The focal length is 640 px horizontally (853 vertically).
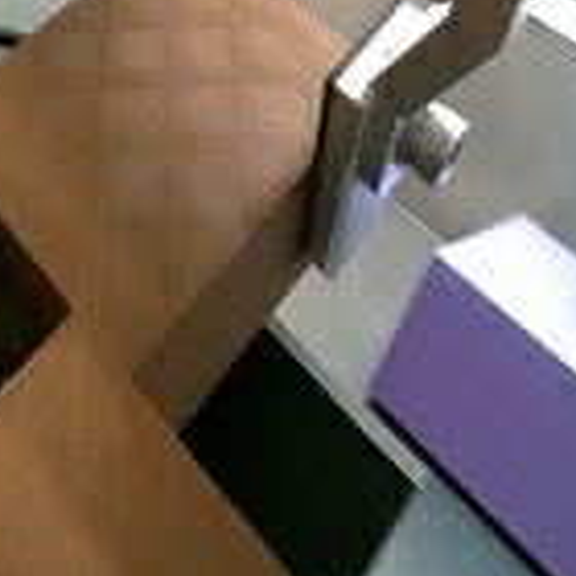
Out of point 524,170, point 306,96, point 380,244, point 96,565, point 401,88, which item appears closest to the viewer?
point 96,565

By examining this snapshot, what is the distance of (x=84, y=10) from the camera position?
0.124 meters

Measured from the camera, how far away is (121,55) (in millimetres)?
120

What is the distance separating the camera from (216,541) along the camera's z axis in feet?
0.269

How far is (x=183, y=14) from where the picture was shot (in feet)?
0.417

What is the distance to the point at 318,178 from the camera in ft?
0.384

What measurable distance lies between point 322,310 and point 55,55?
0.669 ft

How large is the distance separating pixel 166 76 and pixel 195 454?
2.59 inches

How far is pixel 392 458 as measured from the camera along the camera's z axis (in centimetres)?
13.0

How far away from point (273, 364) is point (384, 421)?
0.134 metres

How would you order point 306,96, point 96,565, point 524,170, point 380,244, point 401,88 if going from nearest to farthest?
1. point 96,565
2. point 401,88
3. point 306,96
4. point 380,244
5. point 524,170

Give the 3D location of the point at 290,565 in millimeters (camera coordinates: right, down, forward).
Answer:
(0, 45, 141)

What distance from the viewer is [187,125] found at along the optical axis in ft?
0.376

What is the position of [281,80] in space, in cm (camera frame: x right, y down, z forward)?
(-0.1, -3.0, 12.2)

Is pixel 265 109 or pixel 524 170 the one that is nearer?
pixel 265 109

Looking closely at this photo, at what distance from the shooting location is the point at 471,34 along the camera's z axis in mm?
92

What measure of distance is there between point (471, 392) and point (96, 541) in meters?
0.189

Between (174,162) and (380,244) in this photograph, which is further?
(380,244)

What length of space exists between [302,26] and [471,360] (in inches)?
5.71

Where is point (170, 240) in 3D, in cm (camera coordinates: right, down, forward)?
(-1.9, -0.6, 10.3)

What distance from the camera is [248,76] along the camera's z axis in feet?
0.399

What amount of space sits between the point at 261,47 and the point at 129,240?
0.043 meters

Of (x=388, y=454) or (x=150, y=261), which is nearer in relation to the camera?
(x=150, y=261)
